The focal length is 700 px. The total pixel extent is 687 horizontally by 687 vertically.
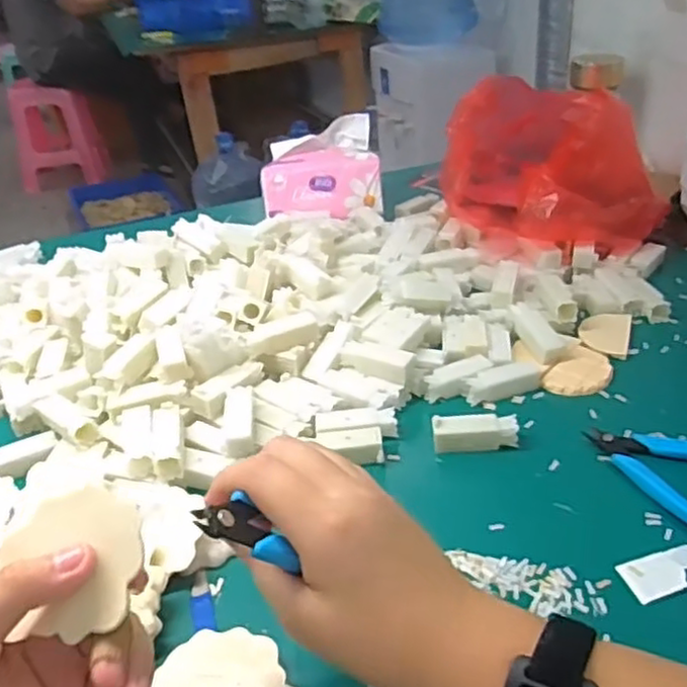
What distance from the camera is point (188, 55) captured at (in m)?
2.248

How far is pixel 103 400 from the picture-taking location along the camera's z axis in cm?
55.1

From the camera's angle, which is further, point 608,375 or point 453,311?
point 453,311

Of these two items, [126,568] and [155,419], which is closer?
[126,568]

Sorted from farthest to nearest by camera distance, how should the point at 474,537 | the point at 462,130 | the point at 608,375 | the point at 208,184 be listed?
the point at 208,184
the point at 462,130
the point at 608,375
the point at 474,537

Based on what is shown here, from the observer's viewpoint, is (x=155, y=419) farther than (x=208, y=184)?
No

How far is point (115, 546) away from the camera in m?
0.279

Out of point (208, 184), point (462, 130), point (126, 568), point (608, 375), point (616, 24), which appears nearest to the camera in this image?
point (126, 568)

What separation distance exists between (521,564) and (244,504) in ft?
0.634

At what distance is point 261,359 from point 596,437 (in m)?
0.265

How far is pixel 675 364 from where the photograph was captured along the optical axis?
0.572 m

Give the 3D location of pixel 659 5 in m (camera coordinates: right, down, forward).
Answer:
(0.389, -0.416, 0.855)

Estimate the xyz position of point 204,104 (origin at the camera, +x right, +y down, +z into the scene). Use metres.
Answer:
(-0.452, -0.780, 2.321)

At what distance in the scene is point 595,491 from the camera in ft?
1.514

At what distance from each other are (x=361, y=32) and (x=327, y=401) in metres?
2.078

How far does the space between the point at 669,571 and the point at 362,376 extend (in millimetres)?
265

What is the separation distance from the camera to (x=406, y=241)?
732 mm

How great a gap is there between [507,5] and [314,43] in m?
0.837

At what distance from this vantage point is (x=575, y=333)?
619 millimetres

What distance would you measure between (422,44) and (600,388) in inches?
55.49

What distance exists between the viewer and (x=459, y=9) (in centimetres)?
169.9

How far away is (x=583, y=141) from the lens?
2.257ft

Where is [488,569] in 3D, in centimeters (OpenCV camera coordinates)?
(8.6, 13.5, 41.6)
